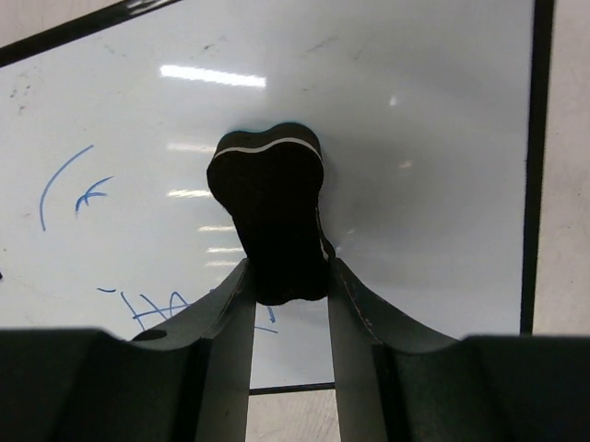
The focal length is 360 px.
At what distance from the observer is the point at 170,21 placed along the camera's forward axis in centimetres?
12.0

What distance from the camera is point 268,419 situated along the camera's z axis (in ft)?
0.803

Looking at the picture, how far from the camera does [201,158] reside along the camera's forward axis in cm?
14.9

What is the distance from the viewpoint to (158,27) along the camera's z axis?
0.122 metres

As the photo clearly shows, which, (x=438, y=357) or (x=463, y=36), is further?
(x=463, y=36)

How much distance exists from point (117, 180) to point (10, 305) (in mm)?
117

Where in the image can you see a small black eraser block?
(269,217)

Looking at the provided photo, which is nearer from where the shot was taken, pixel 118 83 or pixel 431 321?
pixel 118 83

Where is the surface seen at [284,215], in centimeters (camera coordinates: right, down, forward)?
(-0.4, -0.4, 13.4)

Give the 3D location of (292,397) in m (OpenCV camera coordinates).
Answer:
(-0.002, 0.116, 0.241)

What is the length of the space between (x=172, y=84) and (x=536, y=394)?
13.8 centimetres

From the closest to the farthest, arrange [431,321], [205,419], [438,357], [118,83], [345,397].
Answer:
[438,357], [205,419], [345,397], [118,83], [431,321]

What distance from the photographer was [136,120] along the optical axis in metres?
0.142

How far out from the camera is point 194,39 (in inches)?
4.80

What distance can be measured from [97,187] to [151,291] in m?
0.062

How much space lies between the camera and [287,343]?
0.206 meters

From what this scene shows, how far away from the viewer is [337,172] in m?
0.146

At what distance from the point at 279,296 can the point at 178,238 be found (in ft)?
0.200
